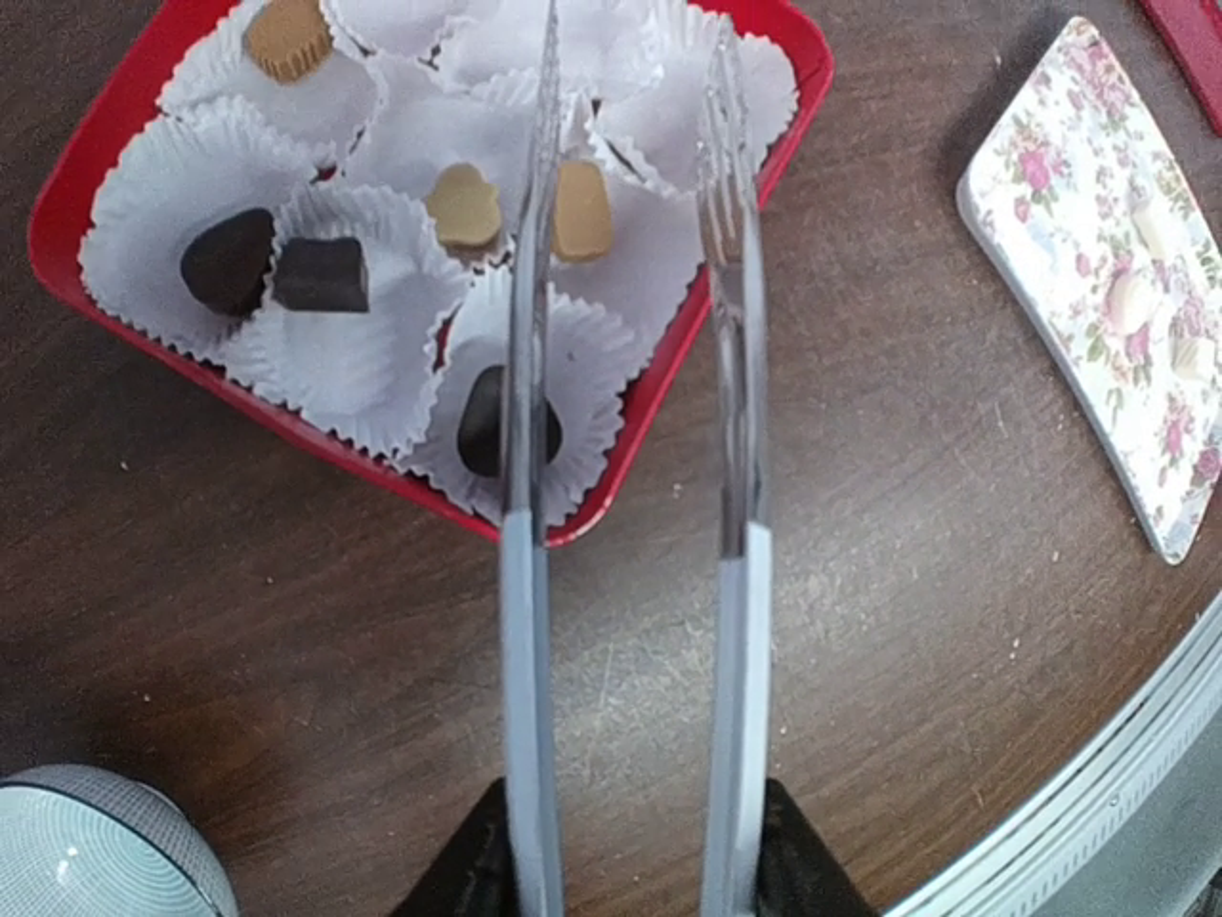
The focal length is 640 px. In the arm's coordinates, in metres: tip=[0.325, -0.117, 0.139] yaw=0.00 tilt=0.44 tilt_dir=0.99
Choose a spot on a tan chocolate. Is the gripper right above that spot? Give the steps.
Tan chocolate: pixel (287, 39)
Spot straight below the gripper: (539, 610)
Offset right in the image ≈ -0.091 m
Offset up in the image ≈ 0.190 m
Image right, in the arm's axes = (cos(yaw), sin(yaw)) = (cos(0.00), sin(0.00)) = (1.000, 0.000)
Image up, in the arm's axes = (-sin(yaw), cos(yaw)) = (0.000, 1.000)
Move = offset right * image right + offset up * image up = -0.091 * (1.000, 0.000) + 0.190 * (0.000, 1.000) = (-0.091, 0.190) m
New position = tip + move = (0.325, -0.117) + (-0.091, 0.190) = (0.234, 0.073) m
Distance to move = sqrt((-0.091)^2 + 0.190^2) = 0.211 m
Lined up (within 0.02 m)? 0.211 >= 0.02, so no
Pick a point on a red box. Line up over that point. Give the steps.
Red box: pixel (125, 106)
Spot straight below the gripper: (539, 610)
Offset right in the image ≈ -0.133 m
Offset up in the image ≈ 0.158 m
Image right, in the arm's axes = (cos(yaw), sin(yaw)) = (cos(0.00), sin(0.00)) = (1.000, 0.000)
Image up, in the arm's axes = (-sin(yaw), cos(yaw)) = (0.000, 1.000)
Move = offset right * image right + offset up * image up = -0.133 * (1.000, 0.000) + 0.158 * (0.000, 1.000) = (-0.133, 0.158) m
New position = tip + move = (0.325, -0.117) + (-0.133, 0.158) = (0.192, 0.041) m
Distance to move = sqrt((-0.133)^2 + 0.158^2) = 0.207 m
Lined up already (within 0.02 m)? 0.207 >= 0.02, so no
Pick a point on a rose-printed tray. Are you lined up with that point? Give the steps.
Rose-printed tray: pixel (1075, 199)
Spot straight below the gripper: (539, 610)
Offset right in the image ≈ 0.279 m
Offset up in the image ≈ 0.195 m
Image right, in the arm's axes = (cos(yaw), sin(yaw)) = (cos(0.00), sin(0.00)) = (1.000, 0.000)
Image up, in the arm's axes = (-sin(yaw), cos(yaw)) = (0.000, 1.000)
Move = offset right * image right + offset up * image up = 0.279 * (1.000, 0.000) + 0.195 * (0.000, 1.000) = (0.279, 0.195) m
New position = tip + move = (0.325, -0.117) + (0.279, 0.195) = (0.604, 0.078) m
Distance to move = sqrt(0.279^2 + 0.195^2) = 0.340 m
Lined up (within 0.02 m)? 0.340 >= 0.02, so no
